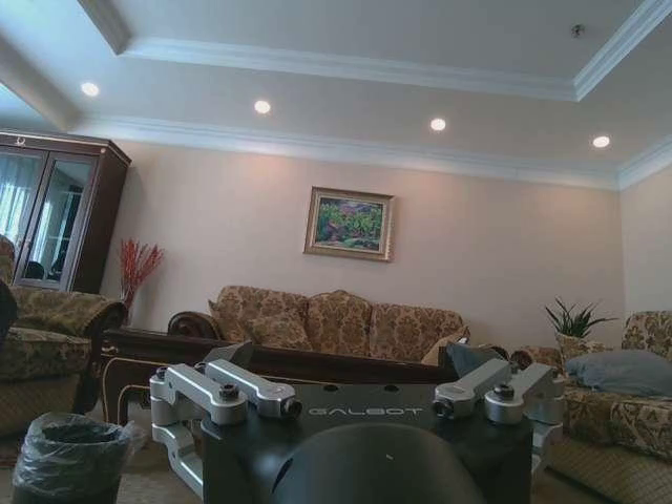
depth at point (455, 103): 322cm
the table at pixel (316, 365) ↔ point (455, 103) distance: 255cm
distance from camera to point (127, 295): 343cm
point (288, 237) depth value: 379cm
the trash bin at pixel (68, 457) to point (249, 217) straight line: 303cm
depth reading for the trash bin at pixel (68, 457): 92cm
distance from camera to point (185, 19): 282cm
